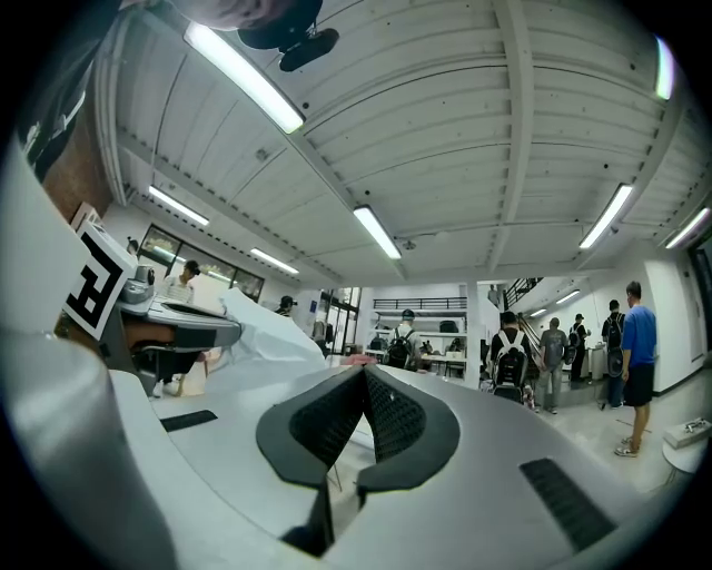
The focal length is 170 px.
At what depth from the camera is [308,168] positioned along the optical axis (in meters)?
1.414

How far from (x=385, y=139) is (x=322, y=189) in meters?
1.001

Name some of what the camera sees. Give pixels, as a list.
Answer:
- sheet [249, 324]

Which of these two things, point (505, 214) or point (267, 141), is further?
point (505, 214)

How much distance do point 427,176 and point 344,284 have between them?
3.676 metres

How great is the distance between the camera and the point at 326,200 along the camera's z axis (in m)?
2.117

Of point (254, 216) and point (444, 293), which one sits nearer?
point (254, 216)

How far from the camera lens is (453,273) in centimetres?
338.6

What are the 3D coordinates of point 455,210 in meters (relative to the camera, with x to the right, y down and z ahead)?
(1.217, -0.970, 1.949)

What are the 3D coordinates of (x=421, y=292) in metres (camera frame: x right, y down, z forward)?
(2.503, 0.341, 7.039)

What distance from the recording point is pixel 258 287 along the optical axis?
4779 millimetres

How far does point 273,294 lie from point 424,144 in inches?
211.95

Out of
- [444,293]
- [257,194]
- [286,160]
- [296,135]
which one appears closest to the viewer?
[296,135]

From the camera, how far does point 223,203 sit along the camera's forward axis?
2.173 metres

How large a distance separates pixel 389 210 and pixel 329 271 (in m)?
2.716

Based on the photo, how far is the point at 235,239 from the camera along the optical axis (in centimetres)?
341.6

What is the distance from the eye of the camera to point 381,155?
142.8cm

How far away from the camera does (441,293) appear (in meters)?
6.917
